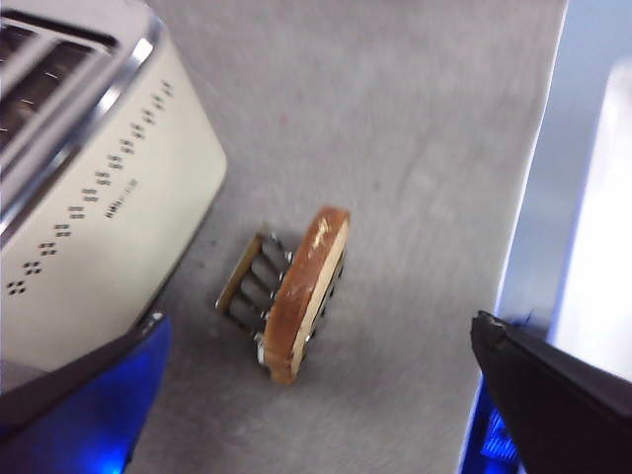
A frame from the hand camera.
Prompt: What side-to-side motion aligns the claw with the rack at (248, 286)? Reply in plain English.
Response: Close to 6.1 centimeters left.

Prompt: What side-to-side motion aligns the claw with the toaster at (94, 187)? Reply in plain English.
Response: Close to 14.3 centimeters left.

Prompt: What side-to-side motion aligns the claw with the bread at (307, 290)? Reply in plain English.
Response: Close to 0.9 centimeters left.

Prompt: Given the gripper's current pointing direction, how far ahead of the fingertips is the rack at (248, 286)? Reply in plain English.
Response: Something like 21.0 centimeters.

Prompt: What's the remaining forward stroke to the bread at (307, 290)? Reply in plain English.
Response: Still 10.6 centimeters.

